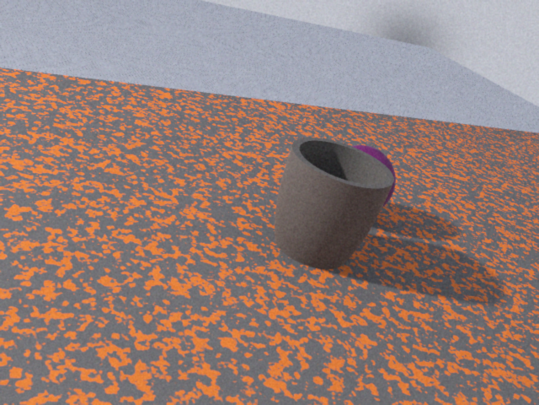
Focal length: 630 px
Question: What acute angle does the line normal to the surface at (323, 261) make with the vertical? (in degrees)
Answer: approx. 73°

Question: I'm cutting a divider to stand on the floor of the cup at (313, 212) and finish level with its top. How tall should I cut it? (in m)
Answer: approx. 0.05 metres

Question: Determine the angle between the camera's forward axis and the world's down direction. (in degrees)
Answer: approx. 64°

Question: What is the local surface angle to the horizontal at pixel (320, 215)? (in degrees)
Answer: approx. 86°

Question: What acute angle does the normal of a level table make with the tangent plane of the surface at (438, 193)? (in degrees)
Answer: approx. 90°

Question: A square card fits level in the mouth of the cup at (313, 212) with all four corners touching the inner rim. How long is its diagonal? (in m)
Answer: approx. 0.05 metres

